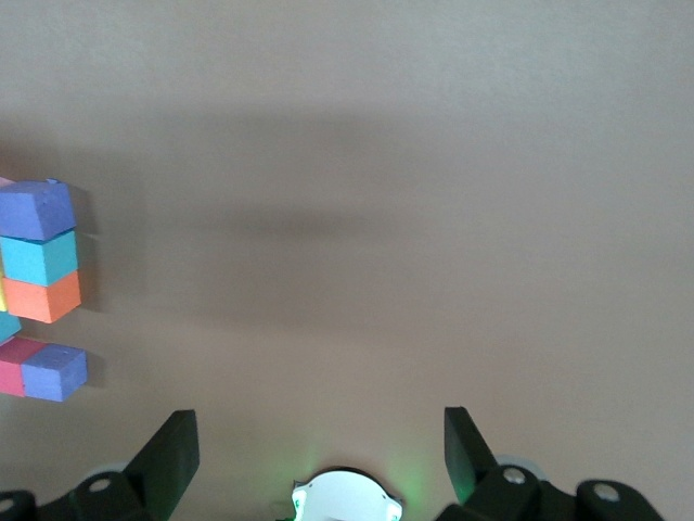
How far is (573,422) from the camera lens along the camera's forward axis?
1.963 ft

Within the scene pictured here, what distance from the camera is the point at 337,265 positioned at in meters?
0.551

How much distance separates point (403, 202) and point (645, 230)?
0.280m

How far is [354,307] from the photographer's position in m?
0.572

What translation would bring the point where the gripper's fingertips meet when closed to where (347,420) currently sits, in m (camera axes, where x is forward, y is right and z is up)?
(0.490, 0.007, -0.187)

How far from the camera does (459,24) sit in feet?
1.394

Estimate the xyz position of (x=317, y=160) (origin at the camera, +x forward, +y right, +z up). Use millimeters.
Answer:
(499, -39, 121)

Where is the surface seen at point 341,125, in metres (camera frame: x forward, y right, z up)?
(0.480, -0.010, 0.157)

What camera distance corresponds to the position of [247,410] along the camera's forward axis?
675 mm

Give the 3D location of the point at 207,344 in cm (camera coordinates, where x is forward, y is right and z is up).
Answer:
(63.2, -21.4, -12.4)

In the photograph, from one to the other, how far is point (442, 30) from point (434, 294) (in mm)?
305

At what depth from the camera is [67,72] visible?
0.498m

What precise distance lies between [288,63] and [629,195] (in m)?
0.408

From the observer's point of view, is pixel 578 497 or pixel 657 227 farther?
pixel 657 227

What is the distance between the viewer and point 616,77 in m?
0.424

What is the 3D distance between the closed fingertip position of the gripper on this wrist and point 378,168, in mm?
373

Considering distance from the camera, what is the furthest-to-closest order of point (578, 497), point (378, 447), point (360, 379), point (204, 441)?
point (204, 441) > point (378, 447) > point (360, 379) > point (578, 497)

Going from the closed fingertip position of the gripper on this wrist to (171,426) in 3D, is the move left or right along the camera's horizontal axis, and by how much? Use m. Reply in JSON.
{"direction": "left", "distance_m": 0.046}

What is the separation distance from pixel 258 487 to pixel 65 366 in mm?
381

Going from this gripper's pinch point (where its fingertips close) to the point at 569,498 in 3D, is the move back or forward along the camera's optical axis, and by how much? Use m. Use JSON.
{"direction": "back", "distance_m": 0.061}

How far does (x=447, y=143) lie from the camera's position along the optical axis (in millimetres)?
472

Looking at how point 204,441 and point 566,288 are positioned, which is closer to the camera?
point 566,288

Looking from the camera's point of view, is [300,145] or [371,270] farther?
[371,270]

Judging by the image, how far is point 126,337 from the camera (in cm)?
64.7

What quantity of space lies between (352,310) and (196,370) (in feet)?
0.908

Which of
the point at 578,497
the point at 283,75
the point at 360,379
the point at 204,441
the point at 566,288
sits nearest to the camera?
the point at 578,497

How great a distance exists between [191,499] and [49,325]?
41.1cm
